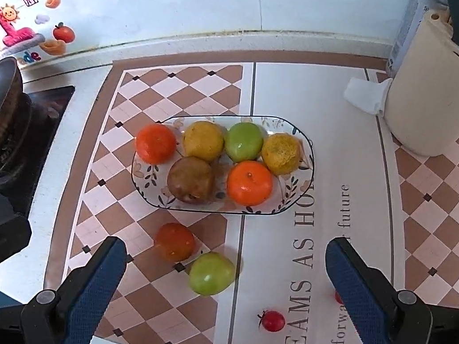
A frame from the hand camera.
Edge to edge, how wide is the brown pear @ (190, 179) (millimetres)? About 64 mm
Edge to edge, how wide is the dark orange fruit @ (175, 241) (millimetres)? About 55 mm
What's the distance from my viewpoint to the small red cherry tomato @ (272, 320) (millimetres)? About 299 mm
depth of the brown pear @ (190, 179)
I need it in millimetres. About 348 mm
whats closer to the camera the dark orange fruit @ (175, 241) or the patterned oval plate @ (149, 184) The dark orange fruit
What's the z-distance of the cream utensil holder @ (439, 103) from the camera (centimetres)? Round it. About 28 cm
